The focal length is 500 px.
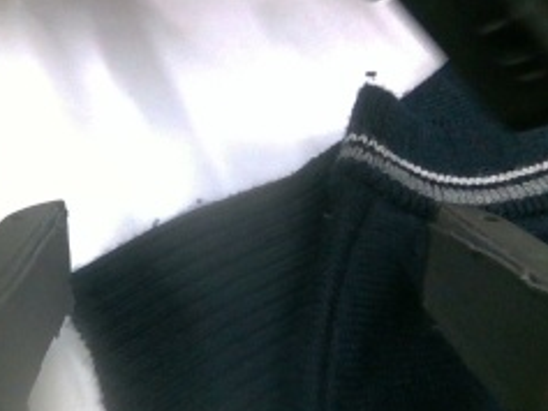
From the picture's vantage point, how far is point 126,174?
137 millimetres

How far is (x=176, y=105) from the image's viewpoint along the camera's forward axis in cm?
15.1

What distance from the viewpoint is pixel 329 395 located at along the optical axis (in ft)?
0.305

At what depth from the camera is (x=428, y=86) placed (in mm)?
149

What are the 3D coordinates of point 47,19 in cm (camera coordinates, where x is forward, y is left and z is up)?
(16.0, 7.7, 6.3)

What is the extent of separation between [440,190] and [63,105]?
0.352ft

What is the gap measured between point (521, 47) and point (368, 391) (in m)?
0.070

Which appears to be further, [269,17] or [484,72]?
[269,17]

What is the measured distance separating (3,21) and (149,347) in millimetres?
130

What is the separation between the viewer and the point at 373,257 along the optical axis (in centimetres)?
10.2

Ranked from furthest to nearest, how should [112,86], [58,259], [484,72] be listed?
[112,86], [484,72], [58,259]

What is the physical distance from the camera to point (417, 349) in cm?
10.1

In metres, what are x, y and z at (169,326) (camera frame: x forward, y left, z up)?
(0.089, 0.019, -0.022)

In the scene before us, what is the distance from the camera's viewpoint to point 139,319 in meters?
0.090

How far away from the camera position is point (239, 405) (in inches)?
3.50

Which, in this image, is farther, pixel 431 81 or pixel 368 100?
pixel 431 81

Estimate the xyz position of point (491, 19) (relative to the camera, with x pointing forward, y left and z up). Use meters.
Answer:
(0.099, -0.040, 0.035)

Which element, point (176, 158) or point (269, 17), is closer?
point (176, 158)

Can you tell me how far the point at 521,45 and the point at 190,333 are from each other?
80 mm

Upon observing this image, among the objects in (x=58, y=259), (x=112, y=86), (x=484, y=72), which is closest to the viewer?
(x=58, y=259)

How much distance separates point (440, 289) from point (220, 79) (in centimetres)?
9.6

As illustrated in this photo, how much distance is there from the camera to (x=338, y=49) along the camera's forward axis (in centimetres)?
17.1
